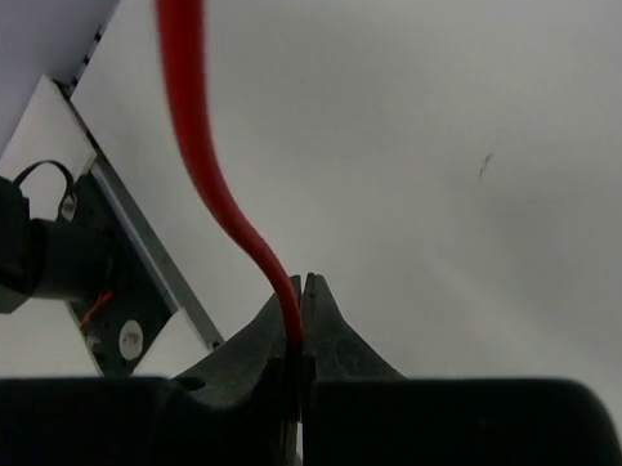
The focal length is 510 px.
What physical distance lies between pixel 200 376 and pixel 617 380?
0.604 ft

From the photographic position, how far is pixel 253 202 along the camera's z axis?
33.9cm

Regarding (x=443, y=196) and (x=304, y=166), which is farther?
(x=304, y=166)

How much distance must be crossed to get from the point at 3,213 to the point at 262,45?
0.208m

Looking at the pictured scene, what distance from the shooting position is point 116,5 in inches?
20.46

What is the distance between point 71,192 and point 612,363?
462mm

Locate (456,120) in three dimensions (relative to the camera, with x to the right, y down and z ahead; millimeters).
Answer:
(74, -58, 256)

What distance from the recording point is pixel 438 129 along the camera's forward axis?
0.263 meters

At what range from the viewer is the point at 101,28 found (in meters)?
0.557

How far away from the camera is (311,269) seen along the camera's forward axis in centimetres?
30.0

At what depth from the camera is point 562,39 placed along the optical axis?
0.229m

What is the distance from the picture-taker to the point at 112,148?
46.6cm

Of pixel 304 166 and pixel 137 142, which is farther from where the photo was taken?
pixel 137 142

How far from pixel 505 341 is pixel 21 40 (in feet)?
1.916

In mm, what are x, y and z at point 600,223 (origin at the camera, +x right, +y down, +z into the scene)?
(121, -4, 208)

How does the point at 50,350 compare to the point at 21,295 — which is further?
the point at 50,350

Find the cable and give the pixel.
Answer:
(180, 75)

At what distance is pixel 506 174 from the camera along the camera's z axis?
236mm
